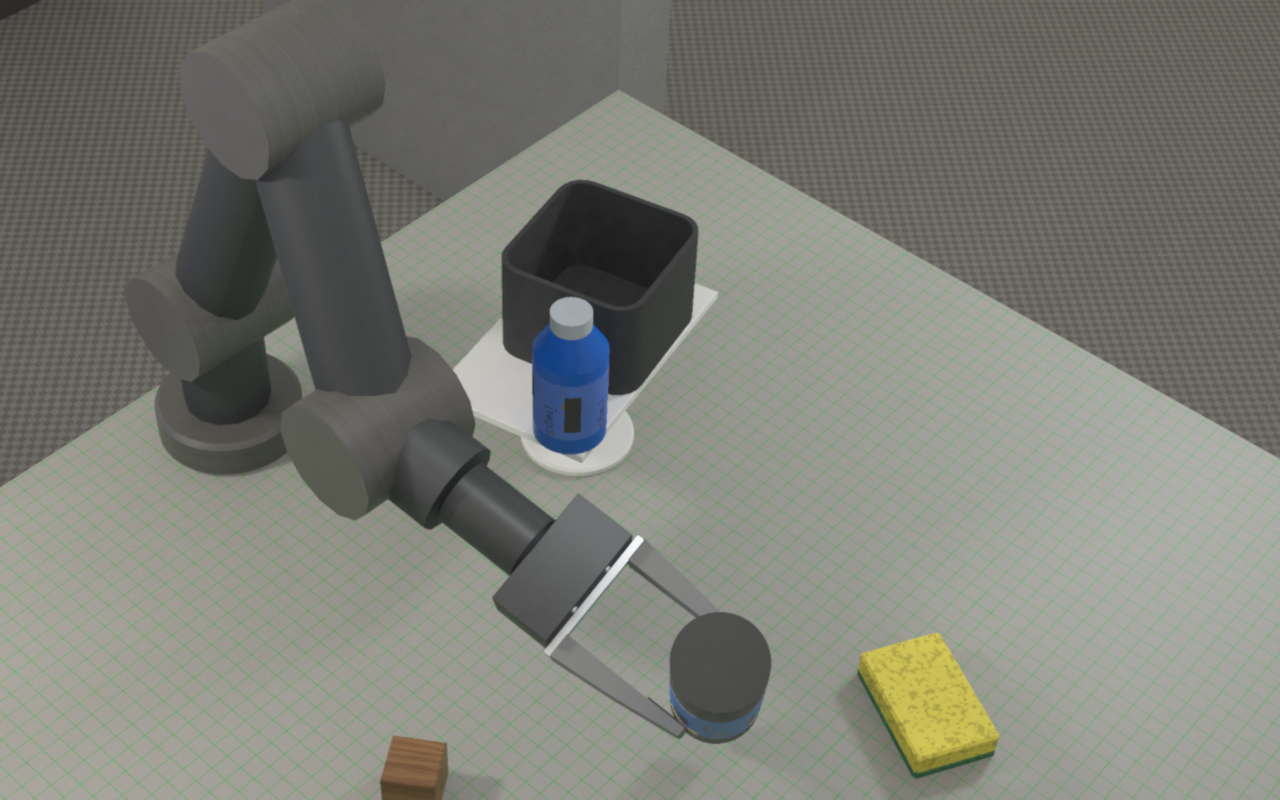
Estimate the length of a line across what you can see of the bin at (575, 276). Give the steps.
Real size ~ 15.8 cm
Endpoints: (504, 248), (689, 321)
Apparent size = sqrt((689 - 504)**2 + (321 - 248)**2) = 199 px
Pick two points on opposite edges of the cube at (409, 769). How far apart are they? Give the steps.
Real size ~ 4.3 cm
Endpoints: (384, 766), (447, 775)
Apparent size = sqrt((447 - 384)**2 + (775 - 766)**2) = 64 px
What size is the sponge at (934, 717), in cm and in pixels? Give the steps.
Real size ~ 10.0 cm
Endpoints: (895, 644), (960, 765)
Apparent size = sqrt((960 - 895)**2 + (765 - 644)**2) = 137 px
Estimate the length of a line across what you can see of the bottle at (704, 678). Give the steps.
Real size ~ 5.8 cm
Endpoints: (669, 678), (768, 678)
Apparent size = 768 - 669 = 99 px
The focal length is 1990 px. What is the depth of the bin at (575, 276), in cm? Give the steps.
Depth = focal length * real size / apparent size = 1990 * 15.8 / 199 = 158.0 cm
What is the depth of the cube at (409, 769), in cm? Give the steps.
Depth = focal length * real size / apparent size = 1990 * 4.3 / 64 = 133.7 cm
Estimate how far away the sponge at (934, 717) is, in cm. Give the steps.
Depth = focal length * real size / apparent size = 1990 * 10.0 / 137 = 145.3 cm
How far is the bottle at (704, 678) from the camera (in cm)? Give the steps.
Depth = focal length * real size / apparent size = 1990 * 5.8 / 99 = 116.6 cm
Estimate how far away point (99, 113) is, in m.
3.102
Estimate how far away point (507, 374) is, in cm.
150.7
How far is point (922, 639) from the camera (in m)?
1.447
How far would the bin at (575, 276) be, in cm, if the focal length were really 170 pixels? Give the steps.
Depth = focal length * real size / apparent size = 170 * 15.8 / 199 = 13.5 cm
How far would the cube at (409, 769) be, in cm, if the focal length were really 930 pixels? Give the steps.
Depth = focal length * real size / apparent size = 930 * 4.3 / 64 = 62.5 cm
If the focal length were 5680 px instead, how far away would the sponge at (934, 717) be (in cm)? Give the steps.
Depth = focal length * real size / apparent size = 5680 * 10.0 / 137 = 414.6 cm
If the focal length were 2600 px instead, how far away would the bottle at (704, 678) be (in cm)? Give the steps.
Depth = focal length * real size / apparent size = 2600 * 5.8 / 99 = 152.3 cm
